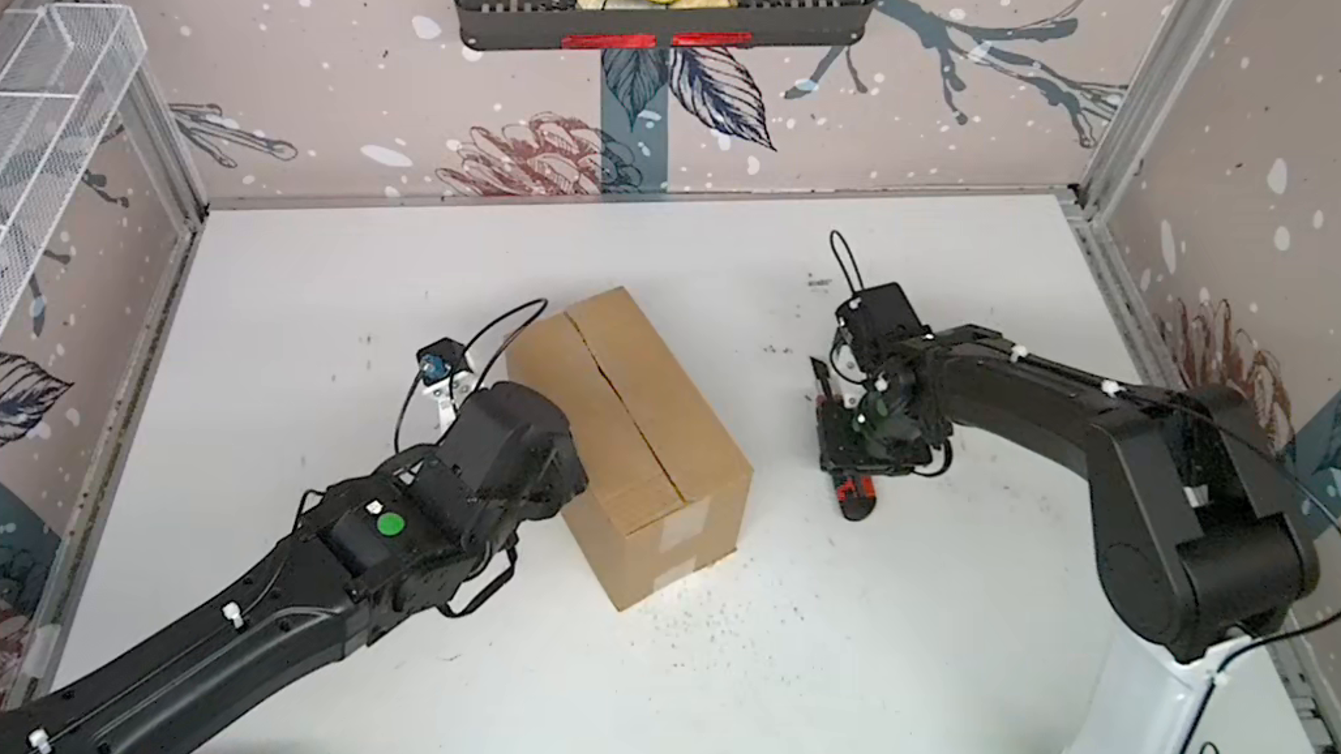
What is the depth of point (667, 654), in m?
0.869
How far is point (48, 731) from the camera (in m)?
0.428
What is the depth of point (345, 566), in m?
0.525
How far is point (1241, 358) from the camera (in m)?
0.999
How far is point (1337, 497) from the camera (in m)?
0.872
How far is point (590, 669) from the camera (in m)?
0.858
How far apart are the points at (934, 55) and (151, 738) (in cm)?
104.0
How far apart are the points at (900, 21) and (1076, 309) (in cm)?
40.1
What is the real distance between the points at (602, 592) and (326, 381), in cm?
39.5
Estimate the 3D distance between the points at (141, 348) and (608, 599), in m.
0.659
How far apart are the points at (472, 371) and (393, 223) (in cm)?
58.4
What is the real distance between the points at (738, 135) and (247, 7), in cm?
60.9
